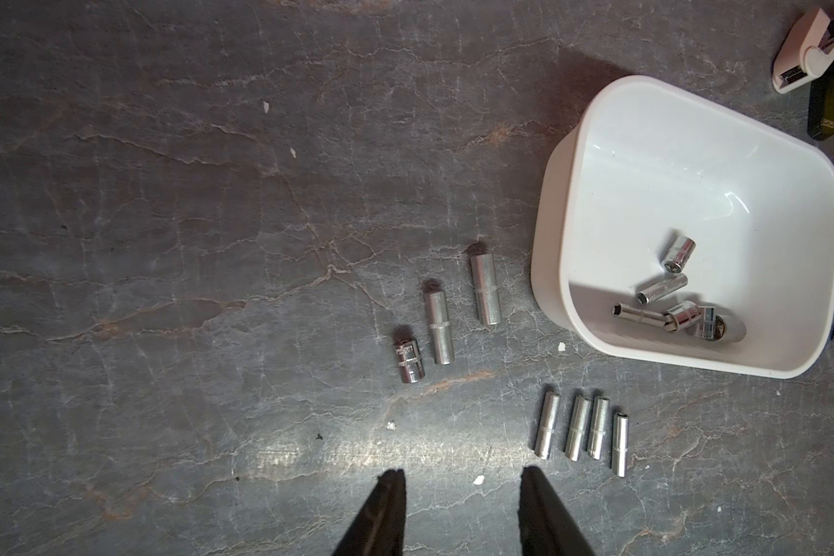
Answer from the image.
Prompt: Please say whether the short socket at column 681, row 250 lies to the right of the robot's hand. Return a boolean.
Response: true

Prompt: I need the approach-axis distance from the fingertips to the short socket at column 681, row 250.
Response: 20.9 centimeters

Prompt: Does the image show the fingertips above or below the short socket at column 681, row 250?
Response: below

